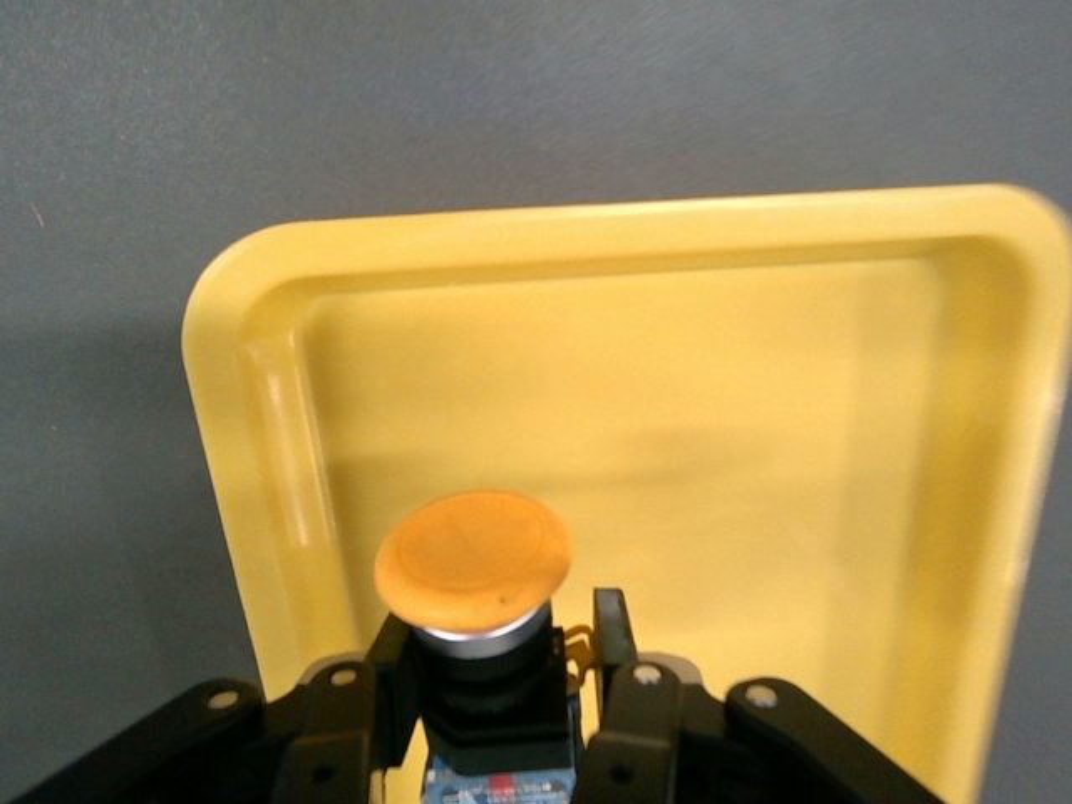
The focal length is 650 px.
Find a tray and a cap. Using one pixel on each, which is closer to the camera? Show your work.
Tray: at (670, 417), depth ≈ 22.8 cm
Cap: at (471, 560), depth ≈ 12.6 cm
Depths: 12.6 < 22.8
Closer to the camera: cap
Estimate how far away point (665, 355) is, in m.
0.220
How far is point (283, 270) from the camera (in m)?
0.173
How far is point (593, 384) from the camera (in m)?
0.221
